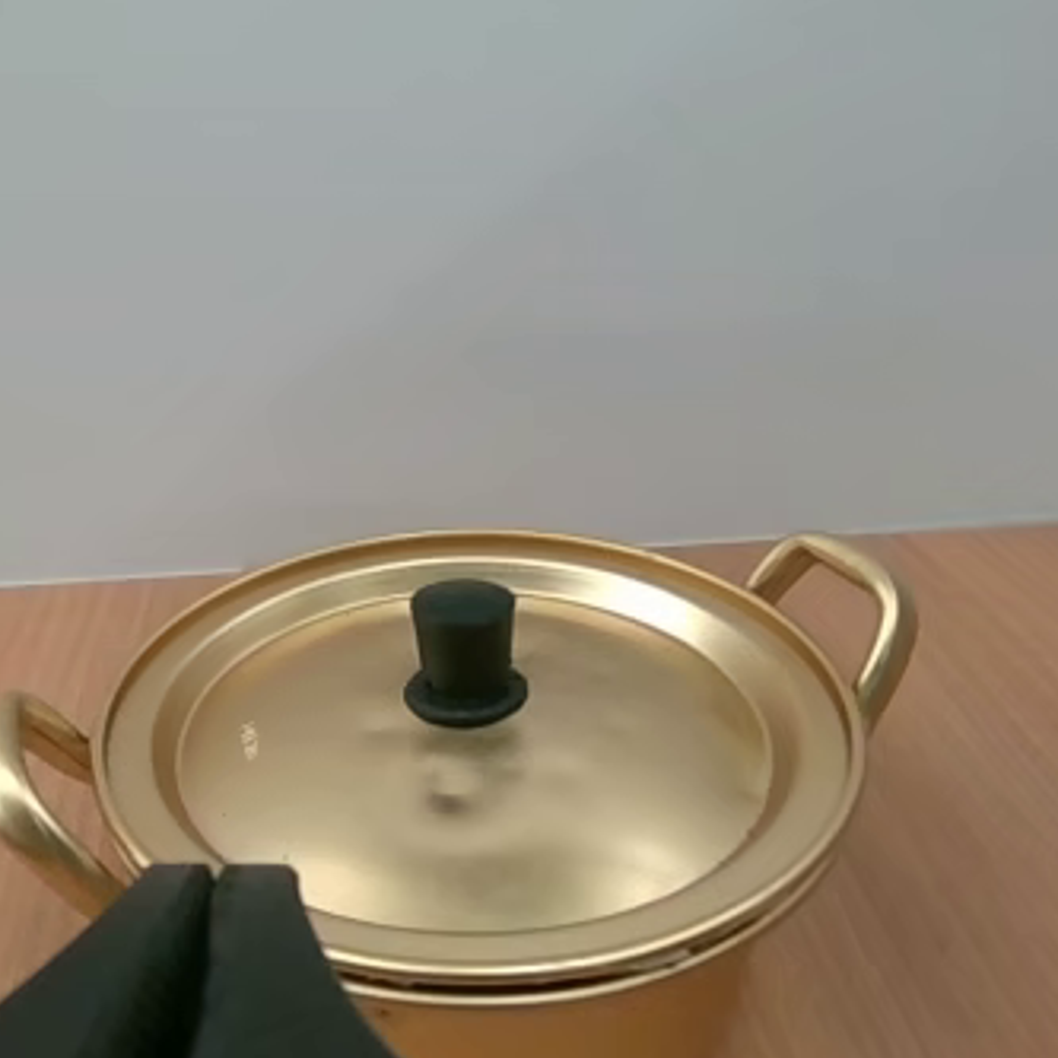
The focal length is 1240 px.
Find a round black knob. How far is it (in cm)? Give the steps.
Location: (468, 687)
Edge pixels: (465, 579), (465, 725)
Size in the image = 725 - 579 = 146 px
Actual size: about 3.2 cm
Distance = focal length * actual size / size in the image = 1240 * 3.2 / 146 = 27.2 cm
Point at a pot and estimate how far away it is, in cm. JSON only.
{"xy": [554, 770], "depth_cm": 25.6}
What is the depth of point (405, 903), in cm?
23.0
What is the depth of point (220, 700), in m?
0.29
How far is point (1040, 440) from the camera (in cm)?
49.0
